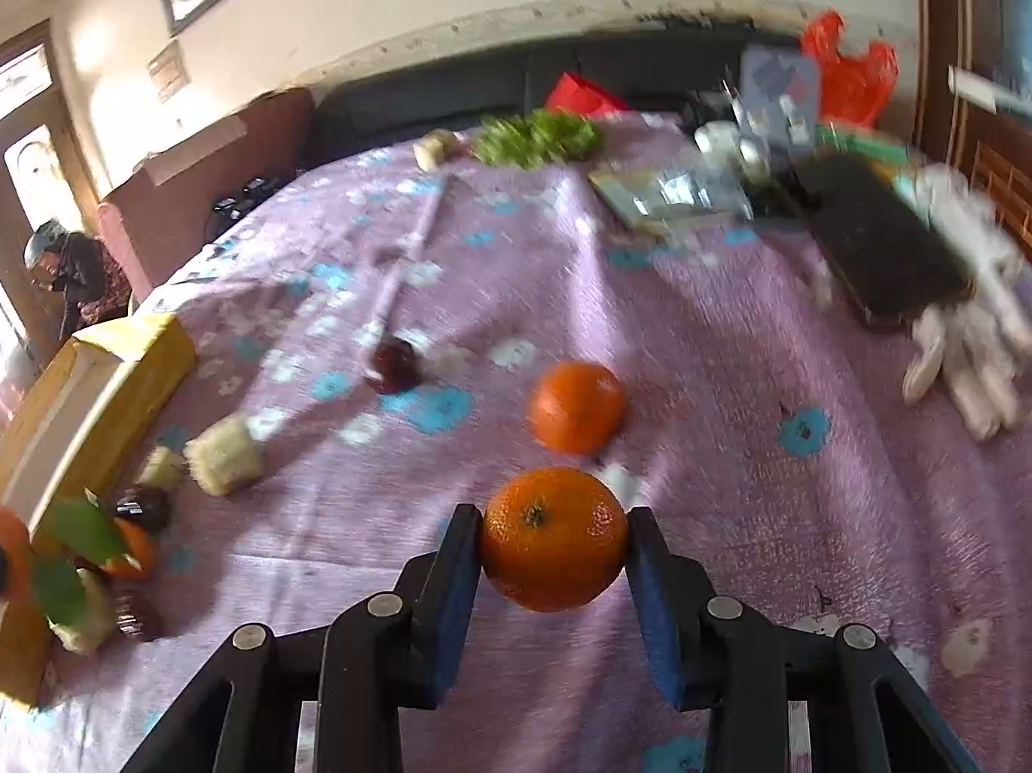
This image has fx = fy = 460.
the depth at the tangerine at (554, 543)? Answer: Measured from the camera, the tangerine at (554, 543) is 9.8 cm away.
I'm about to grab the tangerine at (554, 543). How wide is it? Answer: Measured across, the tangerine at (554, 543) comes to 3.4 cm.
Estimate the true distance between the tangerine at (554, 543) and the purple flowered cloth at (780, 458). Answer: The distance of the tangerine at (554, 543) from the purple flowered cloth at (780, 458) is about 10.3 cm.
